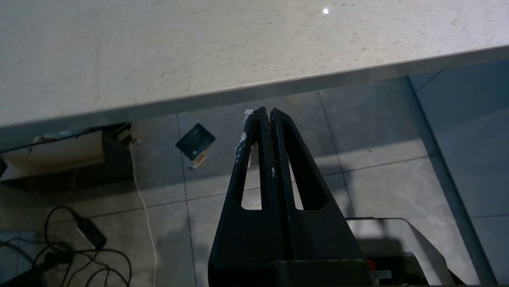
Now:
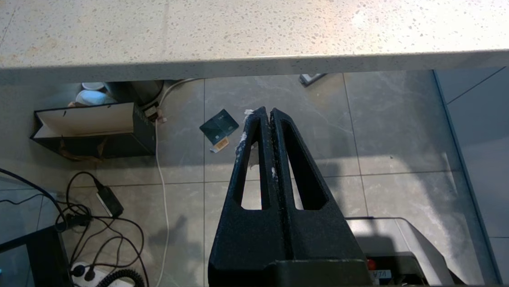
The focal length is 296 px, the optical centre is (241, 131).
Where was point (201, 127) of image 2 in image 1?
[177, 144]
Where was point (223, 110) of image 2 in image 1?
[198, 124]
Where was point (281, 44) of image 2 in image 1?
[223, 75]
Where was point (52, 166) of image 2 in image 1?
[24, 206]
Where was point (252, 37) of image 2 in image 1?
[191, 72]
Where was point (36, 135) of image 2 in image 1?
[1, 178]
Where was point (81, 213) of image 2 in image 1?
[63, 250]
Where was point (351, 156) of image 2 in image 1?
[330, 154]
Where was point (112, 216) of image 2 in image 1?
[95, 249]
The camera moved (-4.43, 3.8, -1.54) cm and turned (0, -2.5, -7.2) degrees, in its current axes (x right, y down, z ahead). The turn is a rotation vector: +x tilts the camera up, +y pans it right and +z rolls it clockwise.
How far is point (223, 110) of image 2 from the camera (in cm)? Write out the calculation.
Same point in image 1: (198, 124)
Lens distortion: small
Corrected for the turn = (198, 124) rotated by (0, 2.5, 7.2) degrees = (212, 120)
Parallax in x = 212 - 223 = -11 px
Pixels from centre = 212 - 241 = -29 px
Depth = (focal length × move right - pixels from centre × move ahead) / parallax = (296 × (-4.43) - (-29) × (-1.54)) / (-11) = (-1311.28 - 44.66) / (-11) = -1355.94 / (-11) = 123.3 cm
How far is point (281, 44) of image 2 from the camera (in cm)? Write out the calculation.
Same point in image 1: (223, 75)
Lens distortion: small
Corrected for the turn = (223, 75) rotated by (0, 2.5, 7.2) degrees = (243, 74)
Parallax in x = 243 - 281 = -38 px
Pixels from centre = 243 - 241 = 2 px
Depth = (focal length × move right - pixels from centre × move ahead) / parallax = (296 × (-4.43) - 2 × (-1.54)) / (-38) = (-1311.28 - (-3.08)) / (-38) = -1308.2 / (-38) = 34.4 cm
